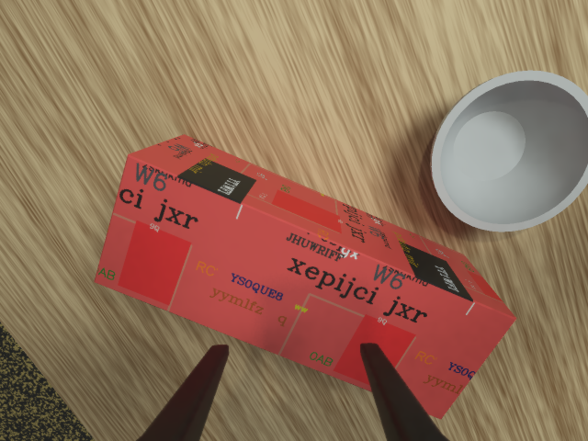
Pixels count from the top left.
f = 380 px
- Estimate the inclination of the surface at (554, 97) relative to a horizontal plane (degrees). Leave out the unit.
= 70
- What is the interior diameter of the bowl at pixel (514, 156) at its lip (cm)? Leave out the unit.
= 8
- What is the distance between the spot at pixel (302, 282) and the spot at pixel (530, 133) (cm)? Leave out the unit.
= 17
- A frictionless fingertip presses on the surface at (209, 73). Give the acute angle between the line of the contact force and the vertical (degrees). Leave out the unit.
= 0
